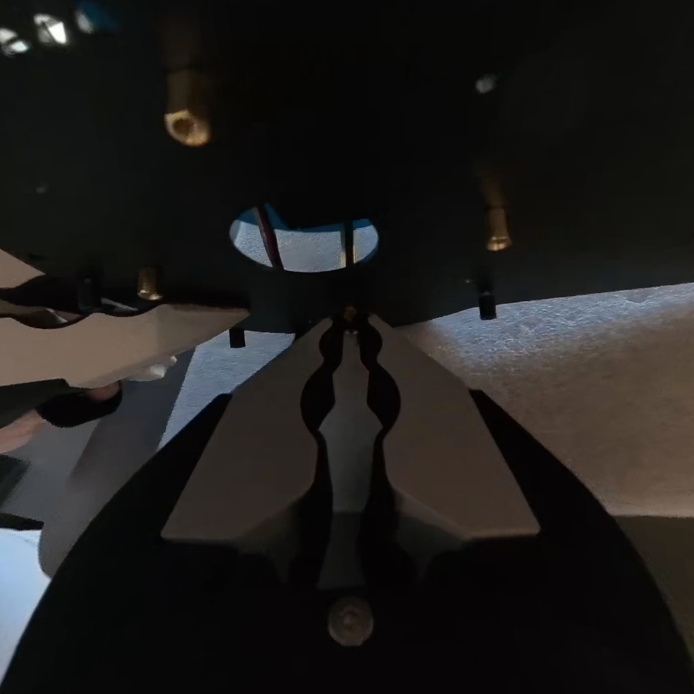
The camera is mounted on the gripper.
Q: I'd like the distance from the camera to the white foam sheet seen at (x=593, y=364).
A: ~0.135 m
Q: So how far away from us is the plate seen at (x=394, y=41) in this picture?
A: ~0.054 m
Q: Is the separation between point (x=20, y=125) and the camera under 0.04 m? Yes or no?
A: no
